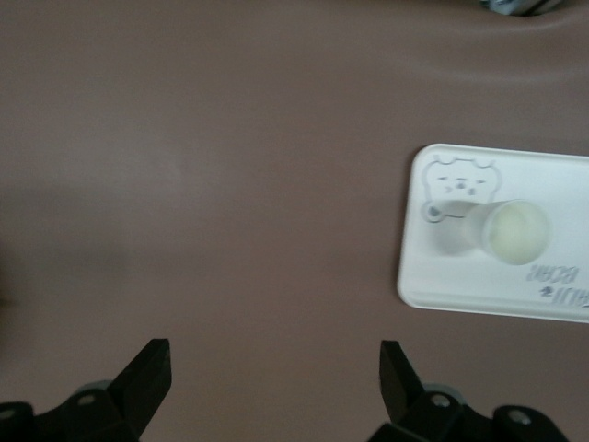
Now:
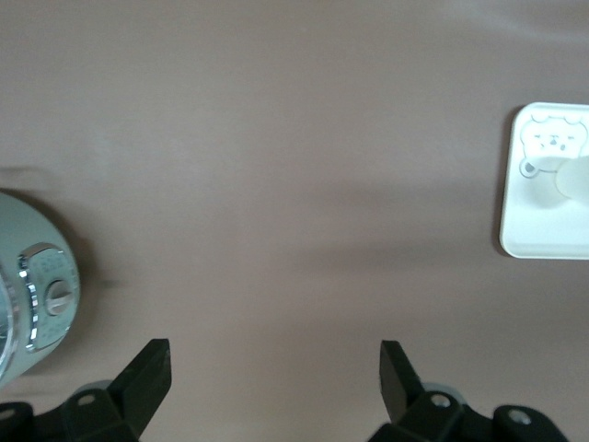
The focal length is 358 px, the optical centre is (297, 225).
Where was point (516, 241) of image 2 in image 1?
[416, 290]
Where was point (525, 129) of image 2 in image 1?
[429, 171]
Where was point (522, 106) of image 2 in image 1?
[423, 146]
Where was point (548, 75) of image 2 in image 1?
[454, 114]
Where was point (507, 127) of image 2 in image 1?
[407, 168]
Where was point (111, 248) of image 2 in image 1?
[4, 267]
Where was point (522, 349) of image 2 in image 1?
hidden
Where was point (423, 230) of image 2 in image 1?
[315, 271]
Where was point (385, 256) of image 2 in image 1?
[274, 295]
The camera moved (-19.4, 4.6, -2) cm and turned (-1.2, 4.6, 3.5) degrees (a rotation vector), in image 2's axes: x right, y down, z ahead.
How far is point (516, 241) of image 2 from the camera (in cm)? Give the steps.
Same point in image 1: (416, 290)
Lens distortion: small
Corrected for the turn = (416, 290) rotated by (1.2, -4.6, -3.5) degrees = (388, 275)
Shift in x = 388 - 516 = -128 px
Pixels from centre = 388 - 297 = 91 px
Depth = (focal length * move right - pixels from centre * move ahead) / shift = (358 * (-19.4) - 91 * (-2)) / (-128) = (-6945.2 - (-182)) / (-128) = -6763.2 / (-128) = 52.8 cm
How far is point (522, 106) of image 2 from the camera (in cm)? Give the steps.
Same point in image 1: (423, 146)
Lens distortion: small
Corrected for the turn = (423, 146) rotated by (1.2, -4.6, -3.5) degrees = (387, 134)
Shift in x = 387 - 522 = -135 px
Pixels from centre = 387 - 297 = 90 px
Depth = (focal length * move right - pixels from centre * move ahead) / shift = (358 * (-19.4) - 90 * (-2)) / (-135) = (-6945.2 - (-180)) / (-135) = -6765.2 / (-135) = 50.1 cm
